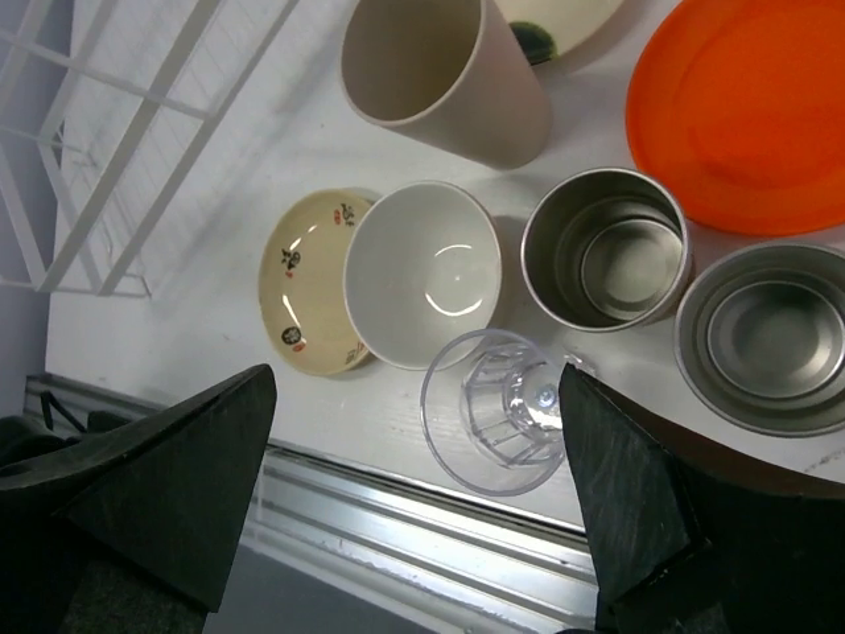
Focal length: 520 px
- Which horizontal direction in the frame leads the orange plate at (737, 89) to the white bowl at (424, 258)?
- left
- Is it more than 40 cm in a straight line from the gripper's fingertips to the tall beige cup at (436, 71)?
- no
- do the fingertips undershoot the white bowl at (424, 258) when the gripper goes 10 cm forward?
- yes
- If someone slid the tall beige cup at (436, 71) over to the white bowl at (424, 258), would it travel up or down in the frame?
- down
